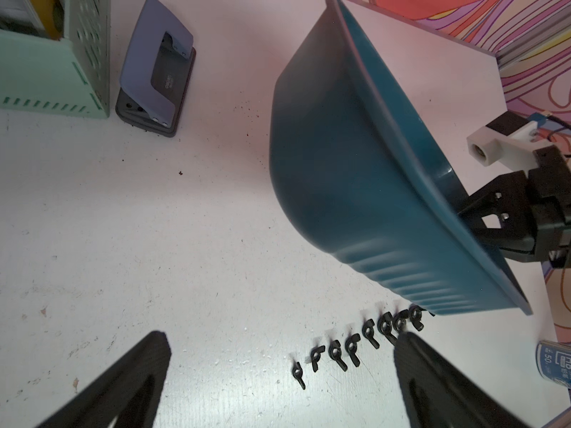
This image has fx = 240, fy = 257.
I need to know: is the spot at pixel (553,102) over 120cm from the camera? no
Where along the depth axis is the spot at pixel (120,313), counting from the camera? 21.6cm
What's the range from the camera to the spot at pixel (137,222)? 23.1cm
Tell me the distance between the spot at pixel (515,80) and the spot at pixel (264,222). 75.1cm
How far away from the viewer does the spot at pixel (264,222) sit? 28.3cm
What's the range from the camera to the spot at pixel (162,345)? 9.5cm
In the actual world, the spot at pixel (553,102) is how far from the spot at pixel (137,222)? 84.6cm
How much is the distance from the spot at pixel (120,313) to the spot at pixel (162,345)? 16.2cm
